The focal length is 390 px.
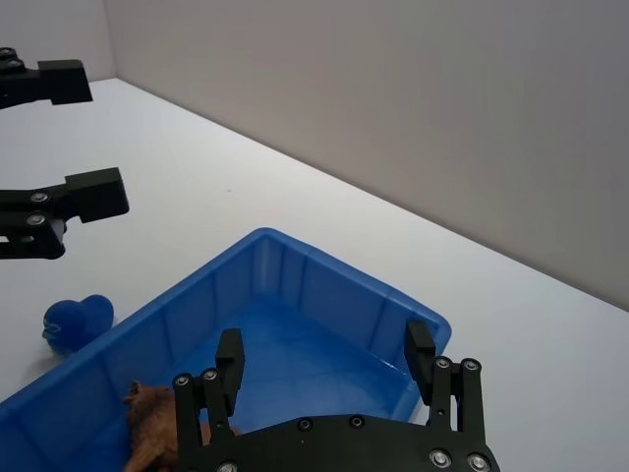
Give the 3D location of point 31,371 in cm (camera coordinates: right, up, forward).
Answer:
(-21.1, -10.1, 28.8)

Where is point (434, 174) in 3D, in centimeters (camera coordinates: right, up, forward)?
(15.5, 7.8, 48.9)

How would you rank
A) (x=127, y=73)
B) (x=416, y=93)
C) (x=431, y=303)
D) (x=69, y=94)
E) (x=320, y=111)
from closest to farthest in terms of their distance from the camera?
1. (x=69, y=94)
2. (x=431, y=303)
3. (x=416, y=93)
4. (x=320, y=111)
5. (x=127, y=73)

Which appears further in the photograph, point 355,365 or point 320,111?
point 320,111

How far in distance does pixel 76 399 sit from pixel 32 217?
15.0 centimetres

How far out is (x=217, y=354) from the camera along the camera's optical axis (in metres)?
0.155

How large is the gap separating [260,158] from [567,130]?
0.394 meters

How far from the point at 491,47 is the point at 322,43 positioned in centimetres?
21.0

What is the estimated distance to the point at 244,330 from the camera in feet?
1.092

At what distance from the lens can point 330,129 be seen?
1.814ft

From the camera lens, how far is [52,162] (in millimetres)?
517

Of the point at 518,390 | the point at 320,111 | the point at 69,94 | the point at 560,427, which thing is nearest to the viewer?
the point at 69,94

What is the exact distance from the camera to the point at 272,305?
359 mm

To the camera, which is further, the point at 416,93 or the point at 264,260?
the point at 416,93

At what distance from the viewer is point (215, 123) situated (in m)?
0.677

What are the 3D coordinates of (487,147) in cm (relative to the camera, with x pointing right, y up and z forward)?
(19.9, 10.0, 43.7)

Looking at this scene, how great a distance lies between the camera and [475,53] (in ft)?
1.329

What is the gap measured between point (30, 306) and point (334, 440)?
338 mm

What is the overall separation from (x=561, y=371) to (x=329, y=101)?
16.24 inches

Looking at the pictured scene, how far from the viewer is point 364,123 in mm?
516

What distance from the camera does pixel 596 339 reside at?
0.380 m

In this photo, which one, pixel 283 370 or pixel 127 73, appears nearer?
pixel 283 370

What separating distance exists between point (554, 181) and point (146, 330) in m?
0.419
